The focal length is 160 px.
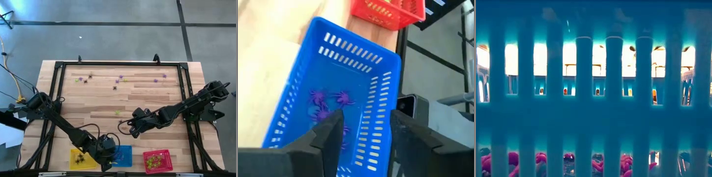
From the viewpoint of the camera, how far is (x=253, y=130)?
0.543 ft

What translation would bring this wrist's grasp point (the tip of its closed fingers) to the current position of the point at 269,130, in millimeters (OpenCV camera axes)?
(-76, 12, 11)

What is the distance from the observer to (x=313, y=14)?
0.751 ft

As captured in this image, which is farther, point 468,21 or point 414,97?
point 468,21

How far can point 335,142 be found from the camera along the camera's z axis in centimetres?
7.6

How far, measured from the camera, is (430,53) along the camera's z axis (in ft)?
5.470

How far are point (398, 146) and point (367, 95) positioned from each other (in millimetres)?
142

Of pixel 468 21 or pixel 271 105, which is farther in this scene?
pixel 468 21

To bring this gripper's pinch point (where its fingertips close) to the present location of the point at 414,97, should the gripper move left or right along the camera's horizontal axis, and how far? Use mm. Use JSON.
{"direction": "right", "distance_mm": 65}

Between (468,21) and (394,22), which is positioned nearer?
(394,22)

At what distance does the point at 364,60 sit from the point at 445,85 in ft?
5.569

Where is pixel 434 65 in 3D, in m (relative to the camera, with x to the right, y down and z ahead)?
(0.806, -0.235, 1.642)

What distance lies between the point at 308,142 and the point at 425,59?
1.733 meters

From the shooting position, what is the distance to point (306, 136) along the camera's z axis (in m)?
0.066

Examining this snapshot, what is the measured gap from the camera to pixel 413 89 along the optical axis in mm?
1432

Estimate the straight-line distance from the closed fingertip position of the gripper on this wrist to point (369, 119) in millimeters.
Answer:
97

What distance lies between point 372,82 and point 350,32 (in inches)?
3.28

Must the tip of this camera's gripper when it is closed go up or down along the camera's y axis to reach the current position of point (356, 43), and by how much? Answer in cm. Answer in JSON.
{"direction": "up", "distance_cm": 7.2}

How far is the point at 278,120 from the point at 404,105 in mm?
148

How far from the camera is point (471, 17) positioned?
7.254ft

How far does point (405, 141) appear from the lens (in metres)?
0.080

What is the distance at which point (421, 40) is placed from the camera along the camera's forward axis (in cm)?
165.4

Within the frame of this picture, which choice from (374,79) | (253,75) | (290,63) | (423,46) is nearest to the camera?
(253,75)

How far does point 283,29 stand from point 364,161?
19.2cm

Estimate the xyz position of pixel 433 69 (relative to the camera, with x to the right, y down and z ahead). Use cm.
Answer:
(77.8, -19.2, 161.6)

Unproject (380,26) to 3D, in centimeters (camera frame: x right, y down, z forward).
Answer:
(4.2, -10.7, 27.5)

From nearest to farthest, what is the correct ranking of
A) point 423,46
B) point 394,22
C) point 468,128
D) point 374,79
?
point 374,79 < point 394,22 < point 468,128 < point 423,46
